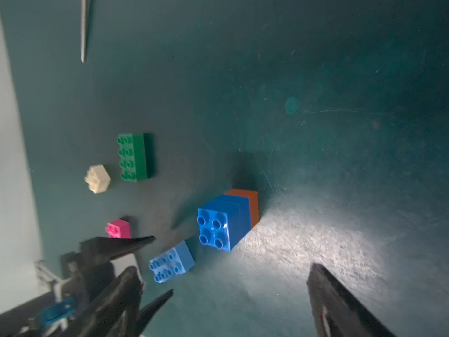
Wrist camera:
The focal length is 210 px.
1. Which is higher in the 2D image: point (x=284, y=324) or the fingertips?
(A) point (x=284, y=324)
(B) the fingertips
B
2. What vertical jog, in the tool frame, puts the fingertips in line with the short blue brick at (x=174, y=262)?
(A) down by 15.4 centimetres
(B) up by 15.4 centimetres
A
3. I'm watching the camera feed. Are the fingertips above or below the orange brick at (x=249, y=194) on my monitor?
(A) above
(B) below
B
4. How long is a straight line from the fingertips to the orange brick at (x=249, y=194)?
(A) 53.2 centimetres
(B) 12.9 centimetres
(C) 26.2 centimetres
B
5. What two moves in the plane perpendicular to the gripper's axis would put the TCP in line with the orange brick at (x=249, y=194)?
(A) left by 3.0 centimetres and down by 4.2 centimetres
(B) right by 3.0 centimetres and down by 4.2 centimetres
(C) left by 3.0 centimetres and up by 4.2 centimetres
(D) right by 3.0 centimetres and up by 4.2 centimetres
B
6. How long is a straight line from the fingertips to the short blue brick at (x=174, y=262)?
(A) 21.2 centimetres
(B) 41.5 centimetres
A
